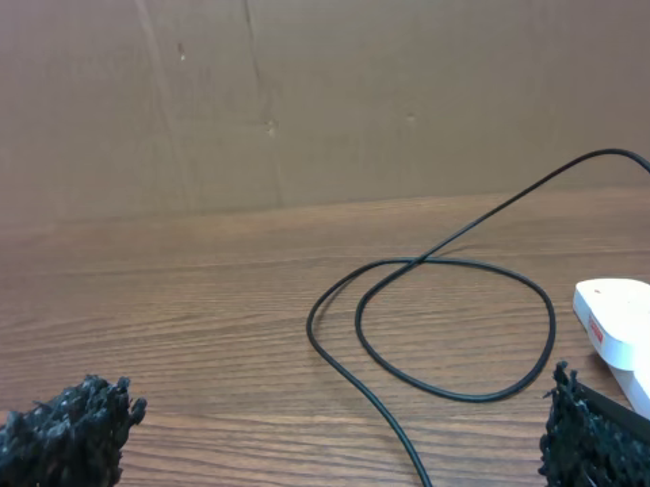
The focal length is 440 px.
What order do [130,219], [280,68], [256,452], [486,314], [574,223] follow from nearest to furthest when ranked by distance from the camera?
[256,452] → [486,314] → [574,223] → [280,68] → [130,219]

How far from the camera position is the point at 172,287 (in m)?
0.500

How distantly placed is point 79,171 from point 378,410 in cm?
61.7

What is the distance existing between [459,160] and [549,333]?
300 mm

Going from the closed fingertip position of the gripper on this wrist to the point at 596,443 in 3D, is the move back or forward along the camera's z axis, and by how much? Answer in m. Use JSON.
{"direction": "back", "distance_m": 0.018}

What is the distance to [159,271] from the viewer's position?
53.7 centimetres

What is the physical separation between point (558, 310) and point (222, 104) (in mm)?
481

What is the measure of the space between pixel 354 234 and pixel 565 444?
0.465 meters

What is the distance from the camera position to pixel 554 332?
13.67 inches

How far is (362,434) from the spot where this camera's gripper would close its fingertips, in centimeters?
22.2

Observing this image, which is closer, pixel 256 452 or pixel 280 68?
pixel 256 452

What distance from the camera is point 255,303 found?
0.449 metres

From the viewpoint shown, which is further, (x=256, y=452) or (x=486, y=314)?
(x=486, y=314)

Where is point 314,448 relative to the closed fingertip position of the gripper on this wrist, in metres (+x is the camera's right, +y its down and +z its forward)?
(-0.010, 0.101, 0.196)

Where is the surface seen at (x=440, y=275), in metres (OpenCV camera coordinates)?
(0.119, 0.032, 0.445)

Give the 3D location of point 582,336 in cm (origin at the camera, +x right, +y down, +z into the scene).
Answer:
(20.7, 7.4, 34.2)

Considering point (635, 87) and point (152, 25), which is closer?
point (635, 87)

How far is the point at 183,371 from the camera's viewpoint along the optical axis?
1.231 ft

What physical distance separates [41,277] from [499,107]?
2.034 feet

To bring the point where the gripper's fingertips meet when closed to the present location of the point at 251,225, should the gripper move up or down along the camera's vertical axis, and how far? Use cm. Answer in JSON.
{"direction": "up", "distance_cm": 6.0}

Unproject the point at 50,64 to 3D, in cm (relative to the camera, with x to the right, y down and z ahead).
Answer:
(-37.8, -24.8, 61.6)

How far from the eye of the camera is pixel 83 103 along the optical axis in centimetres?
63.5

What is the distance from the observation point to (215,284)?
49.2 cm

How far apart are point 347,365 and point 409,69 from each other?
38.1 cm

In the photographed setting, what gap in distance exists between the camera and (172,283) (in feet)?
1.669

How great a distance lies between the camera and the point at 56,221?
2.414 feet

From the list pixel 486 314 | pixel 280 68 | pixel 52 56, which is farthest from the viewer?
pixel 52 56
